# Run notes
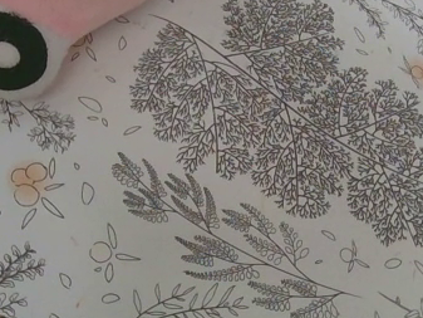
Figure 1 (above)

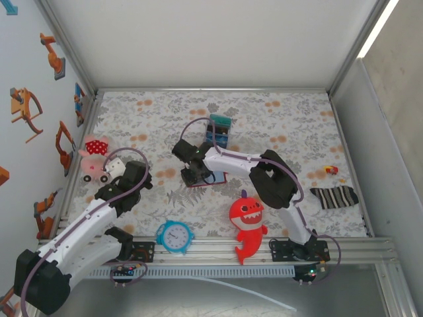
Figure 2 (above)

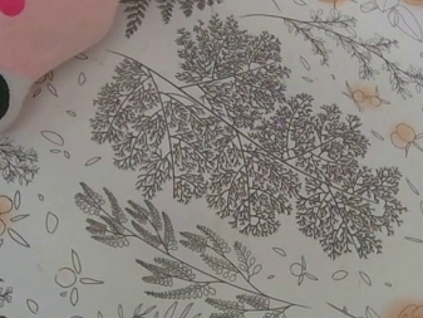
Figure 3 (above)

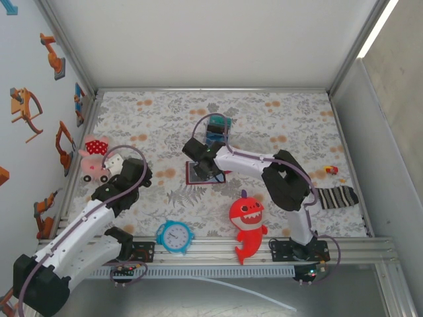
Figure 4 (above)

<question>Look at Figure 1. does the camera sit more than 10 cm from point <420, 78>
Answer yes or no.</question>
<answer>Yes</answer>
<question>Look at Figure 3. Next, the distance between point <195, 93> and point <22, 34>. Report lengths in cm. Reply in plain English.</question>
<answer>Point <22, 34> lies at a distance from point <195, 93> of about 8.5 cm.</answer>
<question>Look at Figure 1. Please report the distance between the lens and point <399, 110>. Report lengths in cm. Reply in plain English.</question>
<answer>Seen from the camera, point <399, 110> lies at a depth of 22.5 cm.</answer>
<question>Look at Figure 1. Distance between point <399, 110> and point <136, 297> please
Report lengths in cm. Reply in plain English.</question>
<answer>In the real scene, point <399, 110> and point <136, 297> are separated by 14.3 cm, point to point.</answer>
